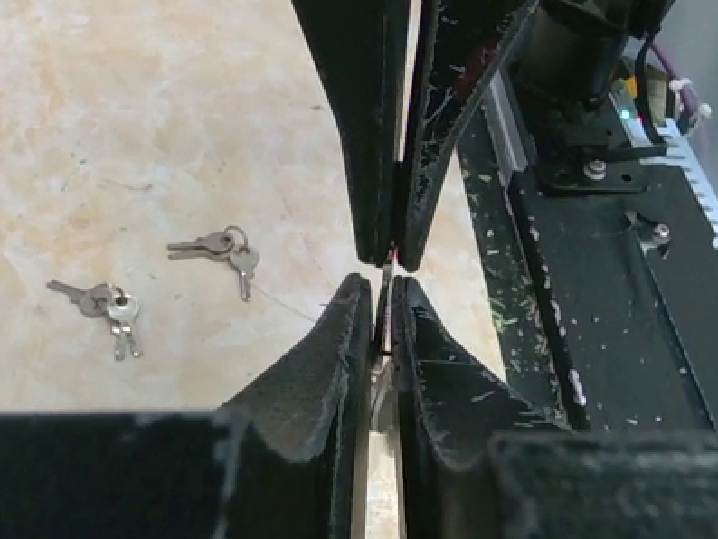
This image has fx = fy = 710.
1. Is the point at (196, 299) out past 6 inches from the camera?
yes
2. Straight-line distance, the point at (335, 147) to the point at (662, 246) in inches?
7.8 inches
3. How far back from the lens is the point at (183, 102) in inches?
16.7 inches
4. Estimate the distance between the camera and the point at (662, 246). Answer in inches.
15.6 inches
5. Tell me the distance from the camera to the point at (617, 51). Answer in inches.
16.6 inches
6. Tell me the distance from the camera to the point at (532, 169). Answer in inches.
16.7 inches
